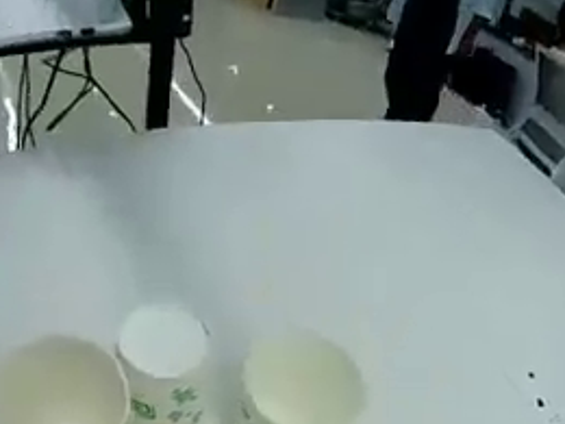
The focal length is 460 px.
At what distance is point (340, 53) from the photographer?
3745mm

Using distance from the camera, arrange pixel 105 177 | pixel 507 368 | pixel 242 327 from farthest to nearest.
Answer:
pixel 105 177
pixel 507 368
pixel 242 327

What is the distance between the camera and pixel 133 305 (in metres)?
0.35

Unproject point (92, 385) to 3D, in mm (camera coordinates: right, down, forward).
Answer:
(-93, 85, 199)

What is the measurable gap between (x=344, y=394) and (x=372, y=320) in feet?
0.59

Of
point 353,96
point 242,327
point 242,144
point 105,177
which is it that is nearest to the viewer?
point 242,327

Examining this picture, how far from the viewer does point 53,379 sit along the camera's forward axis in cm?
19.4

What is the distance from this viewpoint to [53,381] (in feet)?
0.64

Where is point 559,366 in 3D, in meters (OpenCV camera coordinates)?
(0.346, 0.160, 0.458)

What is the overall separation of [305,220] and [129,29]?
283mm

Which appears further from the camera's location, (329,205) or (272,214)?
(329,205)

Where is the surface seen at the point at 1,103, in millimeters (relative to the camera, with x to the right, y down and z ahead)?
(-1359, -613, 1943)

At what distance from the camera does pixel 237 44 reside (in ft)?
10.68

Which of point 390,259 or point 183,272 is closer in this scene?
point 183,272

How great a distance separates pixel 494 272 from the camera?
21.65 inches

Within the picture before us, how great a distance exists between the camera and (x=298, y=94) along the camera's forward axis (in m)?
2.73

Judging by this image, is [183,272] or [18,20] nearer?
[183,272]

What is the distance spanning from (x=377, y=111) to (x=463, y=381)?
2638 mm

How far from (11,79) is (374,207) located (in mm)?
2380

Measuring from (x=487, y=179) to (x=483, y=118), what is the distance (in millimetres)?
3256

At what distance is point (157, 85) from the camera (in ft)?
2.10

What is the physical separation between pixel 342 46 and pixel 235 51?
4.100ft

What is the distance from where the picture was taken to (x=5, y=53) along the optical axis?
1.297 ft
